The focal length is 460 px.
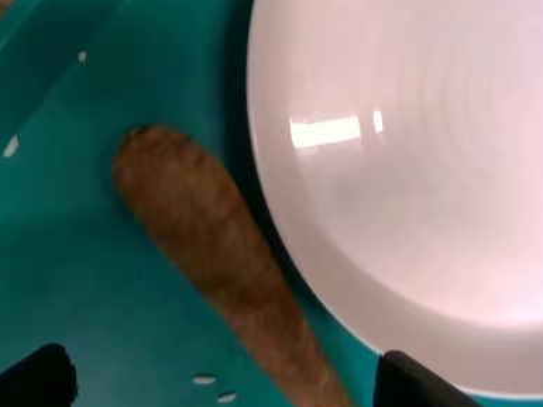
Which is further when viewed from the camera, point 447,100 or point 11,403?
point 447,100

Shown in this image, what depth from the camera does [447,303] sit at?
0.156m

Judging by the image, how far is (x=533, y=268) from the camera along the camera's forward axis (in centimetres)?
16.0

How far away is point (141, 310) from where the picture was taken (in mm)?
139

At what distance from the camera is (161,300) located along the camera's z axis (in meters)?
0.140

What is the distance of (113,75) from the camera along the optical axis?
0.126m

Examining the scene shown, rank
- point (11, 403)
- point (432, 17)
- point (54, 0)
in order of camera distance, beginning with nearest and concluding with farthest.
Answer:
point (11, 403) < point (54, 0) < point (432, 17)

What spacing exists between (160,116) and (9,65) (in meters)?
0.043

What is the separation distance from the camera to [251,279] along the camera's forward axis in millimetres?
132

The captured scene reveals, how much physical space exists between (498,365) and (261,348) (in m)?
0.081

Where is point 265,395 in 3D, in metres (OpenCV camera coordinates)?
(-0.002, 0.064, 0.152)

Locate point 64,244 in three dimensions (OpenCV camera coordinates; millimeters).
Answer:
(-62, 12, 131)

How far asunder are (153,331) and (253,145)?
6.6cm

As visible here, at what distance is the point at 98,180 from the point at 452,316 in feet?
0.398

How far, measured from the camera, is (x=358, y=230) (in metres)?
0.144

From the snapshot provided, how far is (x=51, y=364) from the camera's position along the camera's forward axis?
8.1cm

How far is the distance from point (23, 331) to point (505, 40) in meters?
0.171

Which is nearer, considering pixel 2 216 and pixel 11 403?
pixel 11 403

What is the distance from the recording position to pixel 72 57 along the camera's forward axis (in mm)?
123

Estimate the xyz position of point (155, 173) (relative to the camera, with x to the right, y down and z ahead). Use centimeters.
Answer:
(-3.1, -0.8, 12.2)

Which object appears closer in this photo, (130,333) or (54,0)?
(54,0)

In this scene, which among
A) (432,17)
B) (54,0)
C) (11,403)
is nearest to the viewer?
(11,403)

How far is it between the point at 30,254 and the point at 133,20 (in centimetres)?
7.4
